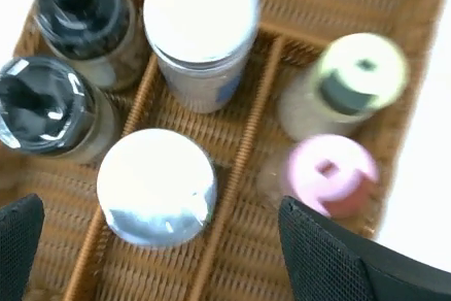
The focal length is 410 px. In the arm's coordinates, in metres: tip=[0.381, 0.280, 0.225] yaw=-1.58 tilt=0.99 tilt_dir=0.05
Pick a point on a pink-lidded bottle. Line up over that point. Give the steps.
Pink-lidded bottle: pixel (328, 171)
Spot straight below the gripper: (171, 204)
Offset right in the picture ≈ 0.087 m
Offset up in the picture ≈ 0.019 m
Picture right, in the arm's axes = (cos(yaw), sin(yaw)) = (cos(-1.58), sin(-1.58)) = (-0.009, -1.000)
Picture up, in the arm's axes = (-sin(yaw), cos(yaw)) = (1.000, -0.009)
Move = offset right × picture right + offset up × picture up = 0.087 × (-0.009, -1.000) + 0.019 × (1.000, -0.009) = (0.018, -0.087) m
New position = tip + move = (0.381, 0.280) + (0.018, -0.087) = (0.399, 0.193) m
Length of the move = √(0.018² + (-0.087)²) = 0.089 m
Lined up before the move (within 0.02 m)? 0.089 ≥ 0.02, so no
